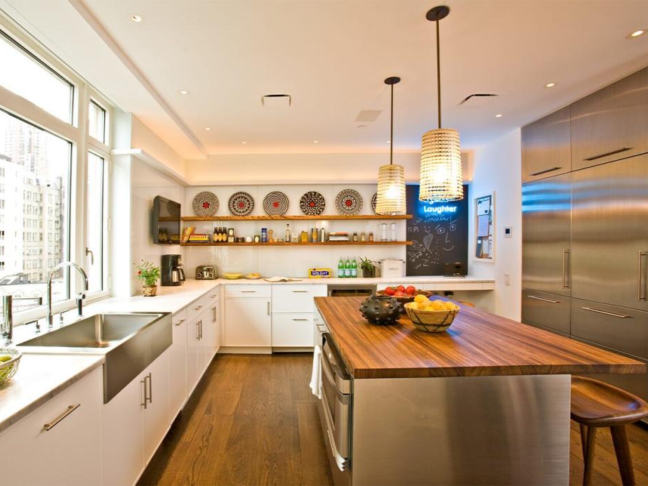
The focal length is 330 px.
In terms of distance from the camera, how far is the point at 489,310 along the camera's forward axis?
4466mm

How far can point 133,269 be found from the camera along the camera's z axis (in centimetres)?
312

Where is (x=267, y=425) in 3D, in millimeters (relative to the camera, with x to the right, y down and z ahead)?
(-438, 1423, 2552)

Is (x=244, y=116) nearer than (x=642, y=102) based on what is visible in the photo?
No

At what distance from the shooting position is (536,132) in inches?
143

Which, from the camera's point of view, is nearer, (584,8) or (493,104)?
(584,8)

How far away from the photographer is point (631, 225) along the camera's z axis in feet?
8.54

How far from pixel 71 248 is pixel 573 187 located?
4386 mm

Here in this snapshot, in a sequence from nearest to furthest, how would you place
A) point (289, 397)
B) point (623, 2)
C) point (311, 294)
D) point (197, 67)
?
point (623, 2)
point (197, 67)
point (289, 397)
point (311, 294)

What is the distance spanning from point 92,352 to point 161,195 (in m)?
2.80

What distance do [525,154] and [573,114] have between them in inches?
27.1

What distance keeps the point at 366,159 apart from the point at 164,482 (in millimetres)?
4319

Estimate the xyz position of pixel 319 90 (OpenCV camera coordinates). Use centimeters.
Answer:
(-4, -133, 287)

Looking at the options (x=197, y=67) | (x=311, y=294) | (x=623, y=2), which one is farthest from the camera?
(x=311, y=294)

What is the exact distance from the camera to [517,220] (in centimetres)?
396

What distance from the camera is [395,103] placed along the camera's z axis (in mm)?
3176

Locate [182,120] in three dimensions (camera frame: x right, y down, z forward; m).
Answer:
(-1.52, -1.32, 3.52)

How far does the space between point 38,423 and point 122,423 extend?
24.3 inches

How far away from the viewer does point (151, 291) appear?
10.0 ft

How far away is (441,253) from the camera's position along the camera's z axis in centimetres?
503

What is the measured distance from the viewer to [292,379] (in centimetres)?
343

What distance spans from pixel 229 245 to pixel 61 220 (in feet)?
7.86

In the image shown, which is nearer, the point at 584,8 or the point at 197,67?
the point at 584,8
